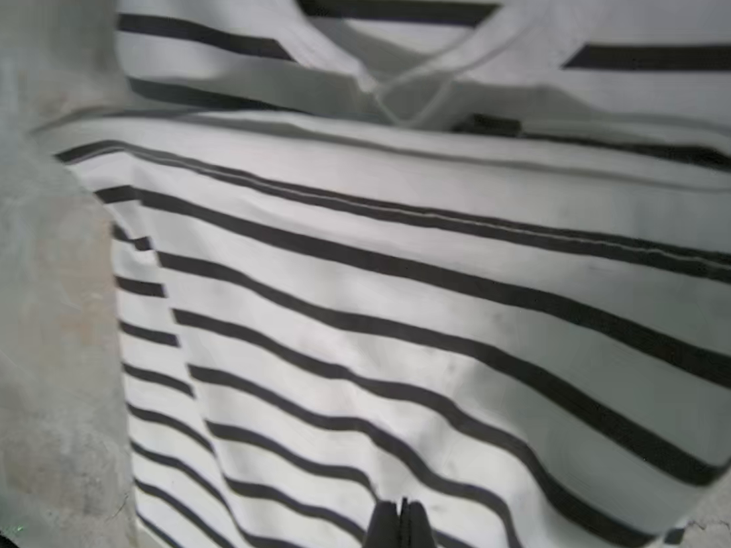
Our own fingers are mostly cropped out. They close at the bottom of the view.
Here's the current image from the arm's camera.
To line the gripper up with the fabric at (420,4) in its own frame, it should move 8 mm to the right and 94 mm up.
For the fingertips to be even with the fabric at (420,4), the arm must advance 65 mm.
